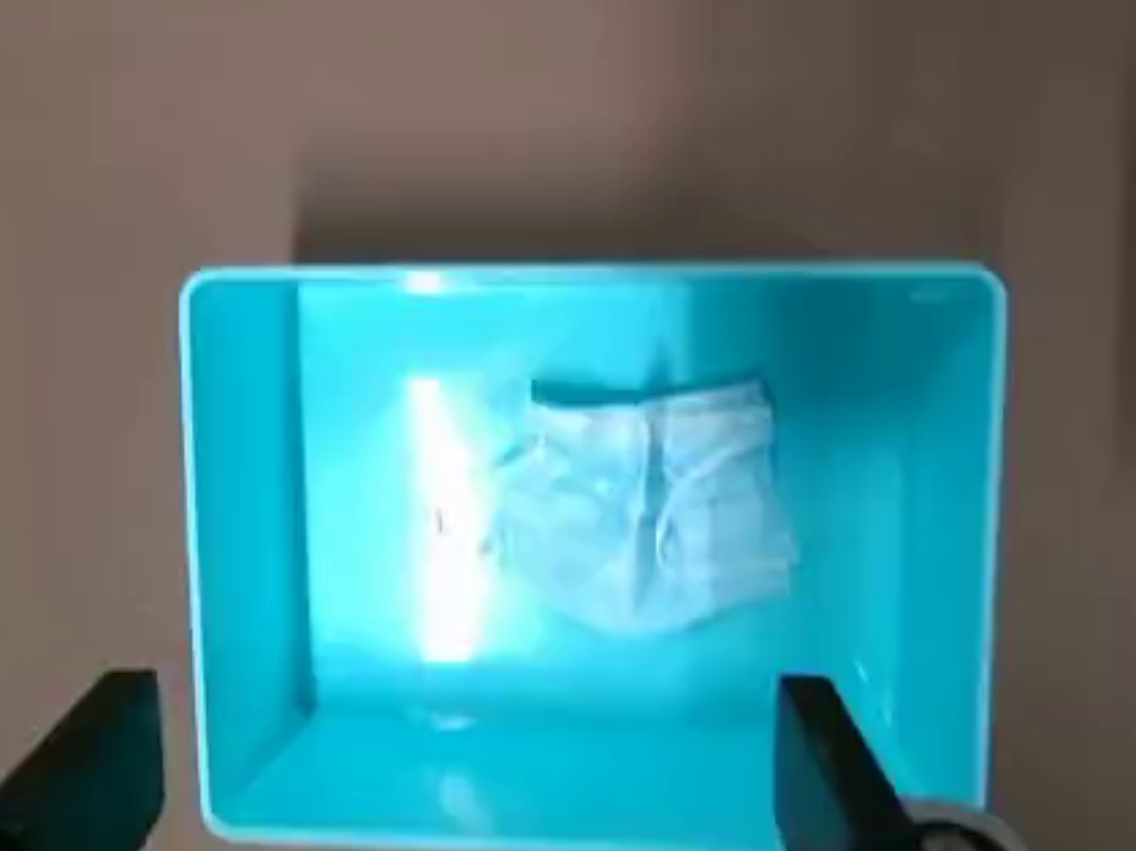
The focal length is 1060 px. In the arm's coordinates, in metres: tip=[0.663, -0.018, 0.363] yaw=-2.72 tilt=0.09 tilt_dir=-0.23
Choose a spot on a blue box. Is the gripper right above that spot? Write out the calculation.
Blue box: pixel (397, 703)
Going straight down, the gripper lands at: (578, 405)
Error right in the image ≈ -0.093 m
Error up in the image ≈ -0.157 m
Image right, in the arm's axes = (cos(yaw), sin(yaw)) = (cos(-2.72), sin(-2.72)) = (-0.912, -0.409)
Image up, in the arm's axes = (-sin(yaw), cos(yaw)) = (0.409, -0.912)
Move = error right · image right + error up · image up = -0.093 · (-0.912, -0.409) + (-0.157) · (0.409, -0.912) = (0.021, 0.181) m
Goal = tip + move = (0.663, -0.018) + (0.021, 0.181) = (0.684, 0.163) m
Distance to move = √(0.021² + 0.181²) = 0.182 m
Lined up (within 0.02 m)? 0.182 ≥ 0.02, so no
